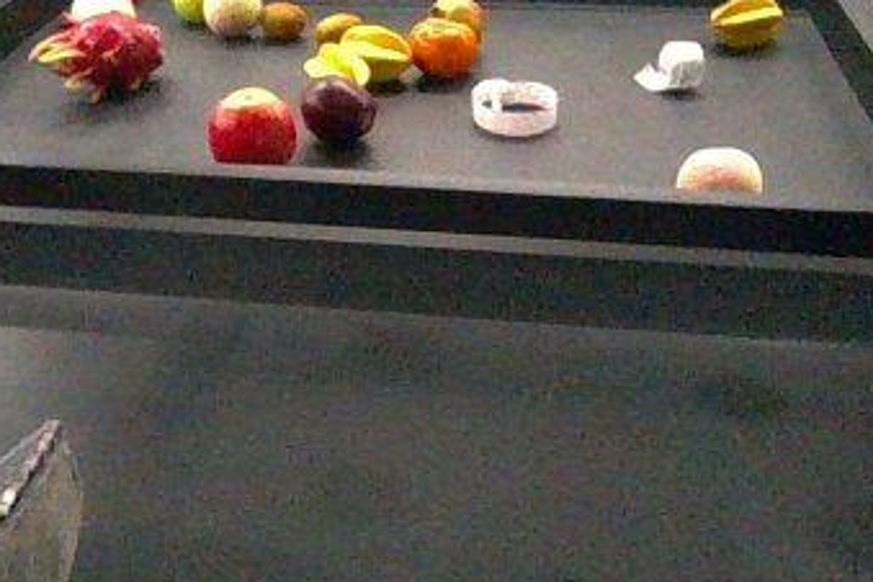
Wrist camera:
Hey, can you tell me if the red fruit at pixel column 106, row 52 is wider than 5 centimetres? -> Yes.
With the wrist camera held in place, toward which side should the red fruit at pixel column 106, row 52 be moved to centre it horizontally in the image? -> Right.
